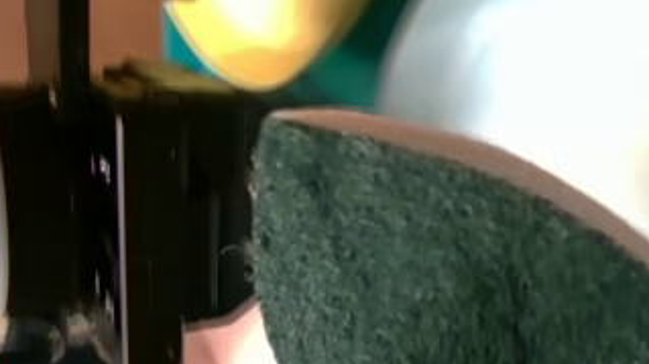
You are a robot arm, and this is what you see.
Input: Report the depth value at the point at (x=277, y=318).
Output: 0.085 metres
Input: How far off is the point at (x=635, y=358) from whoever took this picture?
Output: 0.075 metres
Input: In this picture, how far from the camera is the point at (x=473, y=70)?
Output: 0.199 metres
Input: What's the range from the camera to the point at (x=483, y=169)?
Output: 0.079 metres
Input: Now find how far the point at (x=525, y=5) is from the point at (x=483, y=169).
Output: 0.116 metres
Input: please estimate depth for the point at (x=623, y=159)
Output: 0.164 metres
Input: What's the camera's distance to the point at (x=466, y=62)?
Output: 0.201 metres
